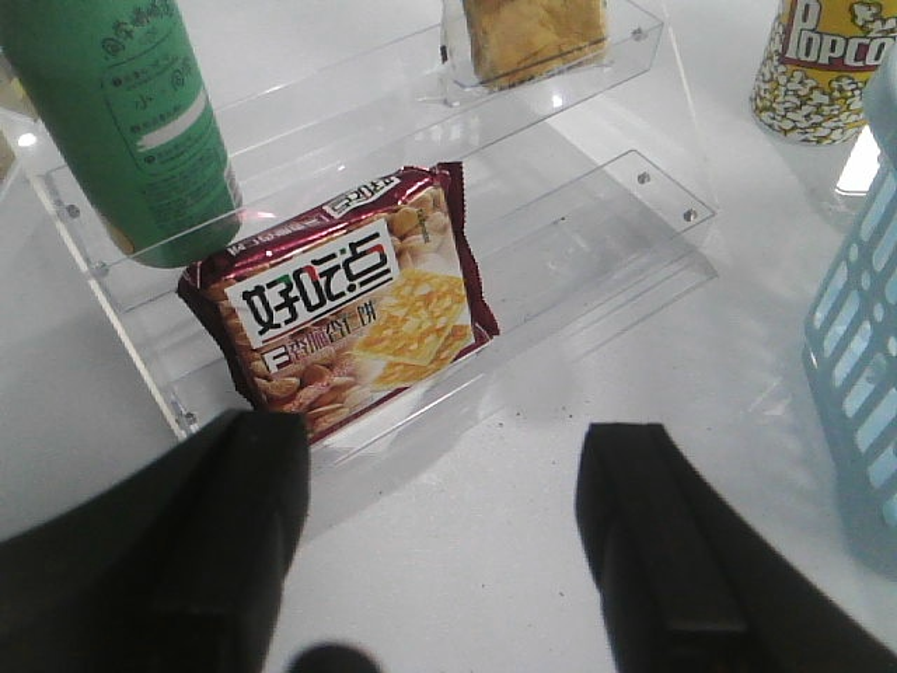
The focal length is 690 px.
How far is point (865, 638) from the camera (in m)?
0.069
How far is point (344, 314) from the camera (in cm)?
33.4
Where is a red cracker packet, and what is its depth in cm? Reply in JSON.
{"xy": [344, 302], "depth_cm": 33.0}
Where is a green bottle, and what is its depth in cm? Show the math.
Location: (126, 118)
Opposite edges: (56, 145), (208, 95)
Size in the image = sqrt((208 - 56)**2 + (145 - 95)**2) = 160 px
Real size ~ 6.3 cm
Depth = focal length * real size / size in the image = 690 * 6.3 / 160 = 27.2 cm
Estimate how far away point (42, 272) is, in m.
0.465
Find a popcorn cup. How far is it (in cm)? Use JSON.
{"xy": [815, 70], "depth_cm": 48.6}
